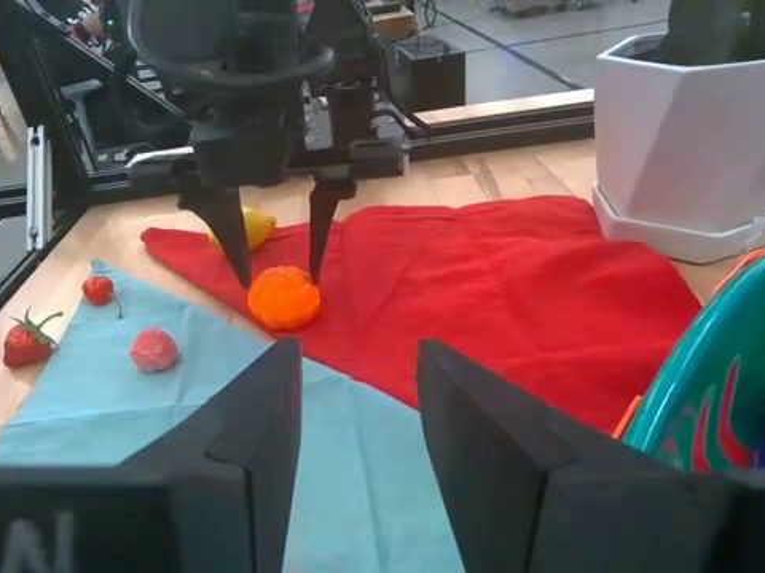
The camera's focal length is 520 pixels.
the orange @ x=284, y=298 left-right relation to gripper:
Left.
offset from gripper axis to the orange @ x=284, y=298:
Left 3.2 centimeters / down 8.6 centimeters.
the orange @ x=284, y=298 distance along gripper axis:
24.9 centimeters.
